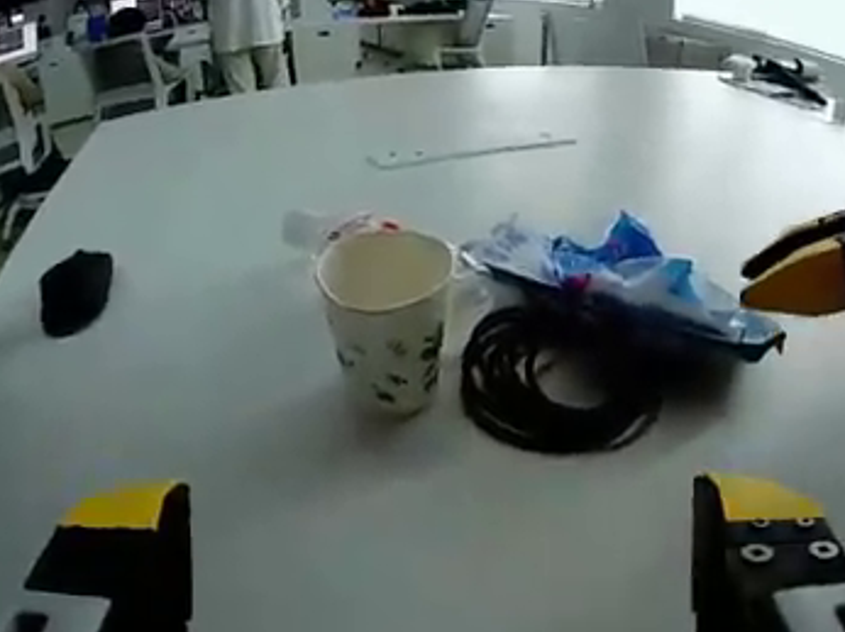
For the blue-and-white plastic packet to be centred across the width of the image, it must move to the left.
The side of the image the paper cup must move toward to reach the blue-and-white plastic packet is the right.
